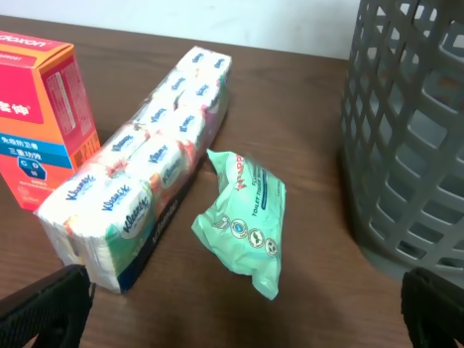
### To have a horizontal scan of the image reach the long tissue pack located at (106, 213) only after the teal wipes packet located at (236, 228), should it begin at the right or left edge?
Right

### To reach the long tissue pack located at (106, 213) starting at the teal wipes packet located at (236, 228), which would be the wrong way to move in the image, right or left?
Right

